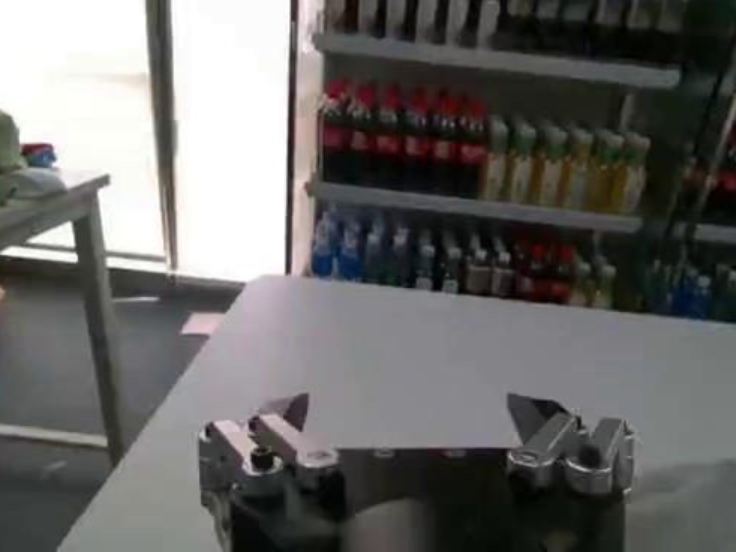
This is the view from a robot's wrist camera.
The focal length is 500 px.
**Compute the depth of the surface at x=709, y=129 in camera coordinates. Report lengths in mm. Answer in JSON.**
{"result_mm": 1073}

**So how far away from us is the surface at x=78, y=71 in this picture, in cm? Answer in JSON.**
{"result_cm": 192.7}

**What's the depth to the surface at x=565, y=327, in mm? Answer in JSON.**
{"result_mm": 538}

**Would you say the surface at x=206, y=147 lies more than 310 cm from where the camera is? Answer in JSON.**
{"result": false}

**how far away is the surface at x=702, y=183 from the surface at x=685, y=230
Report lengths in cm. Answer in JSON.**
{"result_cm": 11.7}

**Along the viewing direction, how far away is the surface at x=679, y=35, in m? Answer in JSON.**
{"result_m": 1.169}

